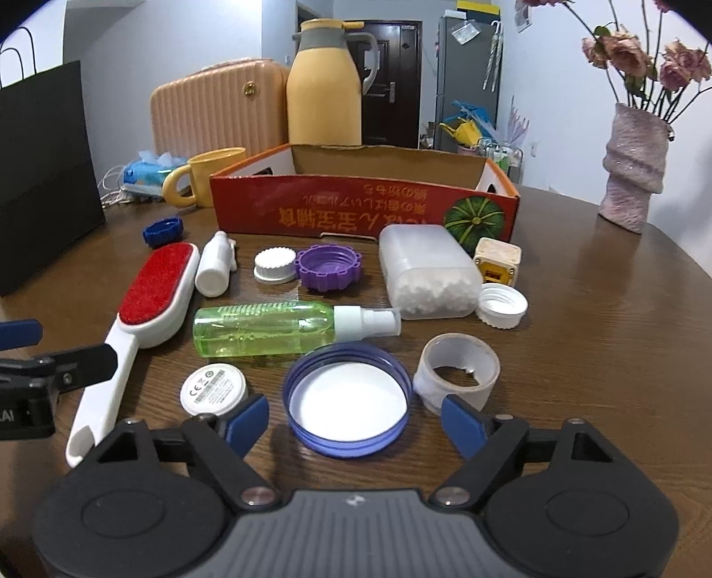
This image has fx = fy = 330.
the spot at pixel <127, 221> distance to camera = 44.4cm.
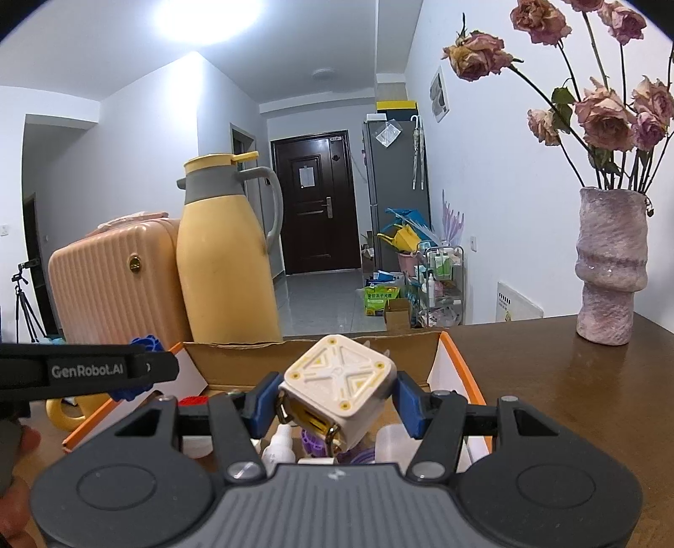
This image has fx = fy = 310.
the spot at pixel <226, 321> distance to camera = 41.4cm.
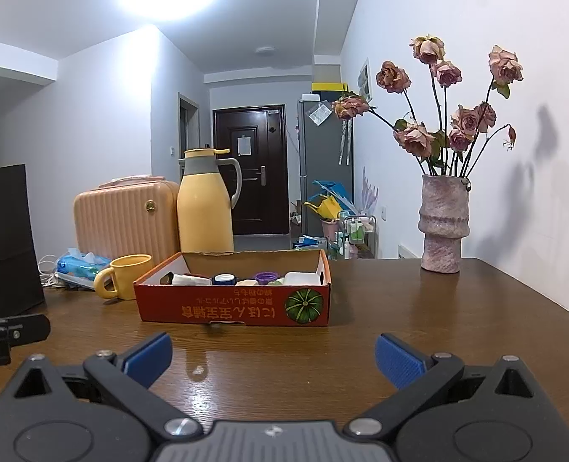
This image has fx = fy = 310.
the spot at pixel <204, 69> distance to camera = 423.7cm.
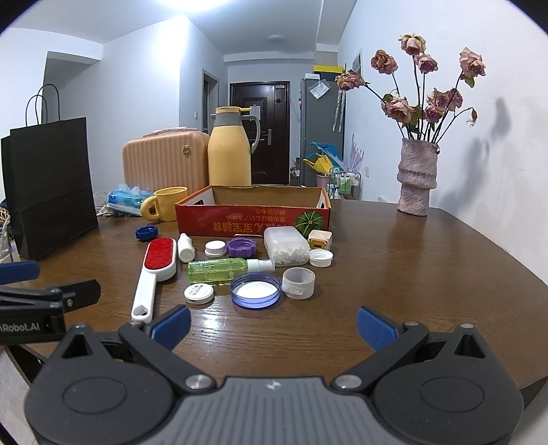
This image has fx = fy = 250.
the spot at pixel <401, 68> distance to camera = 107.0cm.
